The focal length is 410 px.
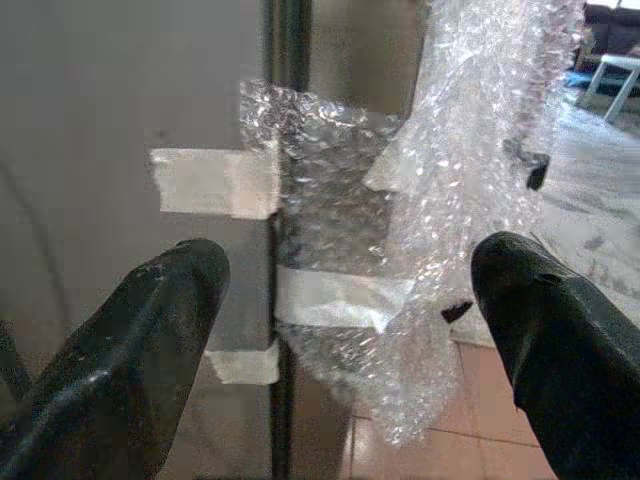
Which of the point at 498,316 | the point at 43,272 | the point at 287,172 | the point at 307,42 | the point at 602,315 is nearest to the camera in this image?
the point at 602,315

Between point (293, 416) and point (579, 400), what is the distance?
31.1 cm

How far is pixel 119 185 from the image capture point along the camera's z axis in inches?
8.71

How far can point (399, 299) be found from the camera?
0.227 meters

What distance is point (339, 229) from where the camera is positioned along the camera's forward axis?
0.214 metres

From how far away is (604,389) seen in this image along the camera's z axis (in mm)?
58

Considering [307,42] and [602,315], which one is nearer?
[602,315]

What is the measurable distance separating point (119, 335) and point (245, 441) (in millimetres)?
355

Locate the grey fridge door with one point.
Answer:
(111,111)

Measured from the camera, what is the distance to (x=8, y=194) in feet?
0.762

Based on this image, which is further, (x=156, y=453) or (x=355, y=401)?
(x=355, y=401)

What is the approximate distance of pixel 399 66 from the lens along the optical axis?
0.177 metres

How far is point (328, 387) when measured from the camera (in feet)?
0.859

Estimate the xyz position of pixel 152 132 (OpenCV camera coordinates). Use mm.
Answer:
(-85, -54, 201)

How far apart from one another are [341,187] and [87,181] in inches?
5.55

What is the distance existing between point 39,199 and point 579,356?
0.881ft

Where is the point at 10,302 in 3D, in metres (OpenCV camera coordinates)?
(-0.221, 0.044, 0.285)

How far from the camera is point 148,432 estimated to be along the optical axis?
6.5 cm
